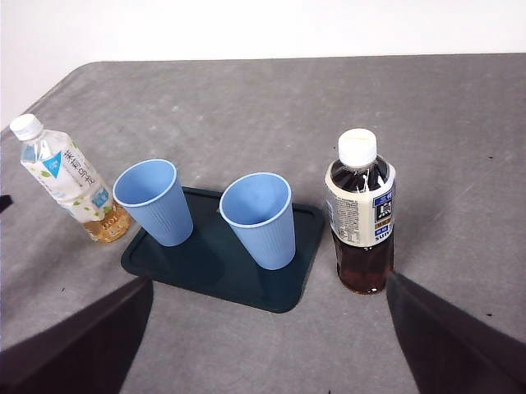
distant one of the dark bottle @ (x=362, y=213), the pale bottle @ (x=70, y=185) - The pale bottle
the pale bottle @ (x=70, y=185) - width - 6.8 cm
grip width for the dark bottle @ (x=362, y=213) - 5.8 cm
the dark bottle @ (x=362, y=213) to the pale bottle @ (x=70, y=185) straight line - 37.7 cm
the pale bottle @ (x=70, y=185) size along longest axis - 21.2 cm
